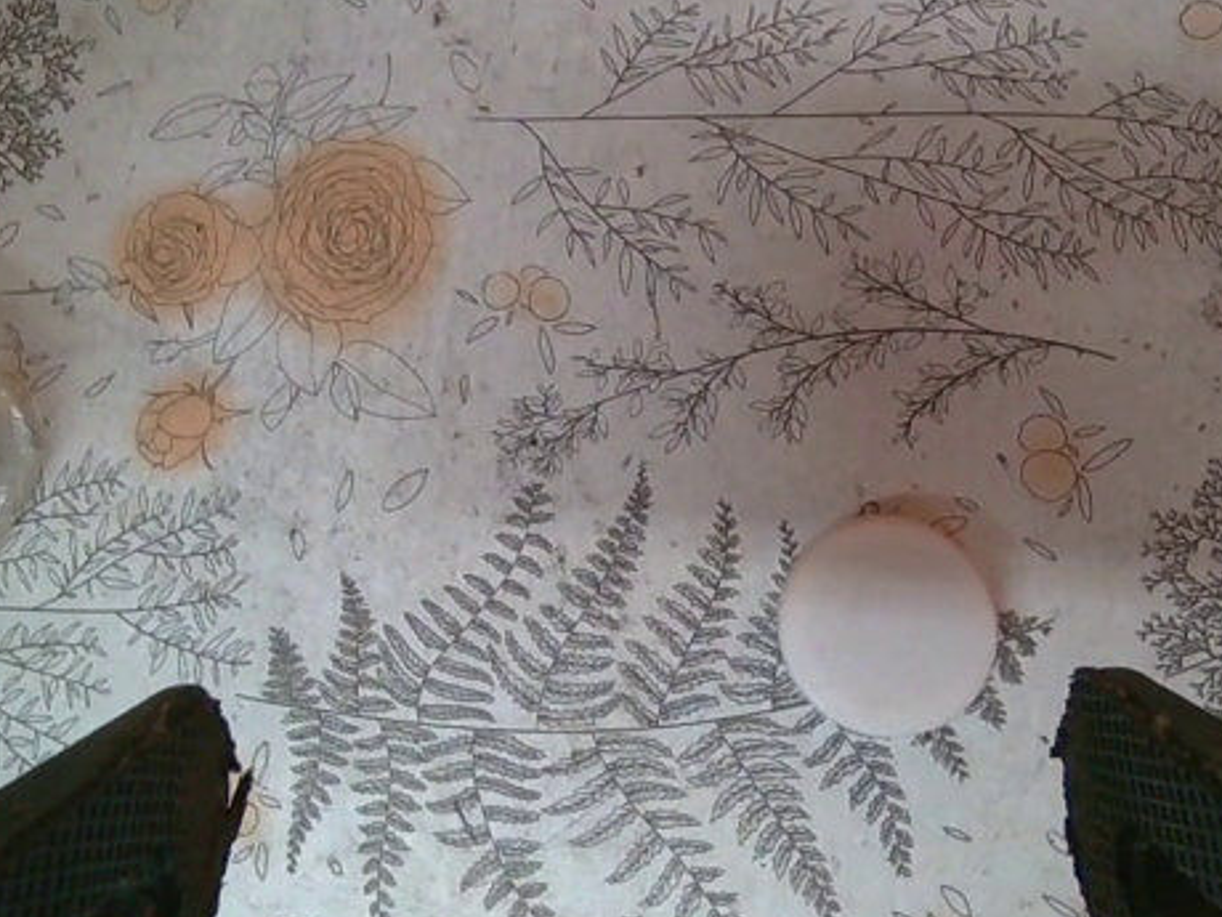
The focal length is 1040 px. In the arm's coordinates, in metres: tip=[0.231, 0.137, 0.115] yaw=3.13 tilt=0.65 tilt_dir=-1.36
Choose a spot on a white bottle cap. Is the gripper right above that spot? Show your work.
White bottle cap: at (885, 625)
Going straight down, the gripper lands at: (737, 634)
Offset right in the picture ≈ 0.028 m
Offset up in the picture ≈ 0.002 m
Picture right, in the arm's axes = (cos(yaw), sin(yaw)) = (cos(3.13), sin(3.13)) = (-1.000, 0.012)
Picture up, in the arm's axes = (-sin(yaw), cos(yaw)) = (-0.012, -1.000)
Move = offset right × picture right + offset up × picture up = 0.028 × (-1.000, 0.012) + 0.002 × (-0.012, -1.000) = (-0.028, -0.002) m
New position = tip + move = (0.231, 0.137) + (-0.028, -0.002) = (0.203, 0.135) m
Length of the move = √((-0.028)² + (-0.002)²) = 0.028 m
Lined up (within 0.02 m)? 0.028 ≥ 0.02, so no
